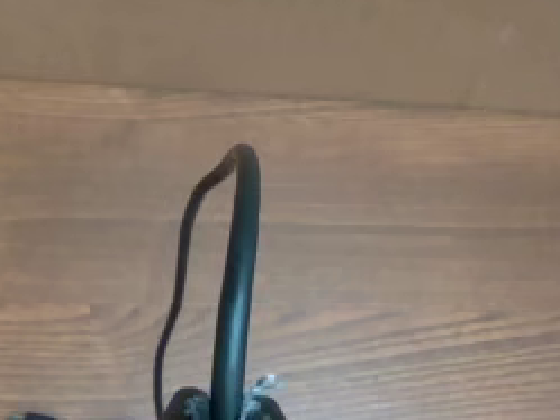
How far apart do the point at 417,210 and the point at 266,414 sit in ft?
2.22

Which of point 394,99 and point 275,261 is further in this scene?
point 394,99

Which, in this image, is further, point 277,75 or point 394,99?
point 394,99

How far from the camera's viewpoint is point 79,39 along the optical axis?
0.70 metres

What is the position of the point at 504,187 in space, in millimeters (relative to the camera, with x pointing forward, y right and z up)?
(789, 237, 25)

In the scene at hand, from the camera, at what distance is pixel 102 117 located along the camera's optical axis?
734mm

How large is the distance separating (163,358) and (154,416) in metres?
0.05

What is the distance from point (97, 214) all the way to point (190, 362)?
0.542 ft

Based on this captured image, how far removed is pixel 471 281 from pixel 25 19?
495mm

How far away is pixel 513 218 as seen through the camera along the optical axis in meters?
0.77

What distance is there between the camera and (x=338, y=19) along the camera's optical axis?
719mm

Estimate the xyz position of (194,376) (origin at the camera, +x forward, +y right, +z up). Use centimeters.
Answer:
(60.2, -7.1, -13.5)

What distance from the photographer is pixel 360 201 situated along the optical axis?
29.16 inches

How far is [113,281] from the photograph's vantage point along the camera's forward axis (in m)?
0.64

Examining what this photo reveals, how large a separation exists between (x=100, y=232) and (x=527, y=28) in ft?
1.56

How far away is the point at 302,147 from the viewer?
76.5 cm

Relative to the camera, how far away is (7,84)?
735 mm

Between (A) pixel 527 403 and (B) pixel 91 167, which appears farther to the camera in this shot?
(B) pixel 91 167

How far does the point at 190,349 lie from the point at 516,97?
0.48 metres

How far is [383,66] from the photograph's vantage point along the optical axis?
2.556 ft

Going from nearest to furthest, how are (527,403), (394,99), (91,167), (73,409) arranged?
(73,409), (527,403), (91,167), (394,99)

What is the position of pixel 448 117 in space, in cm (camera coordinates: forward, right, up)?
(83.1, 18.9, 10.5)

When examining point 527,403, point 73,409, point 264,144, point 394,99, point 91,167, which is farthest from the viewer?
point 394,99
